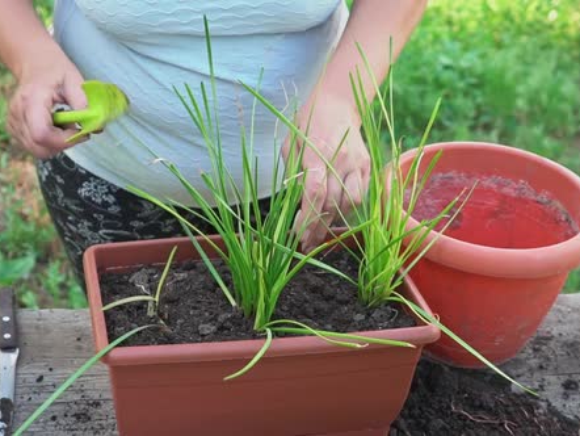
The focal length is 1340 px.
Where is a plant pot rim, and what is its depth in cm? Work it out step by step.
Location: (228, 346)
Endpoints: (92, 317), (433, 340)
Apparent size = sqrt((433 - 92)^2 + (340 - 317)^2) = 342 px
Actual size: about 38.0 cm
Depth = focal length * actual size / apparent size = 1340 * 38.0 / 342 = 148.9 cm
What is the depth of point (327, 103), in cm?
169.8
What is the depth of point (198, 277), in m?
1.687
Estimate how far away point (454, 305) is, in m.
1.718
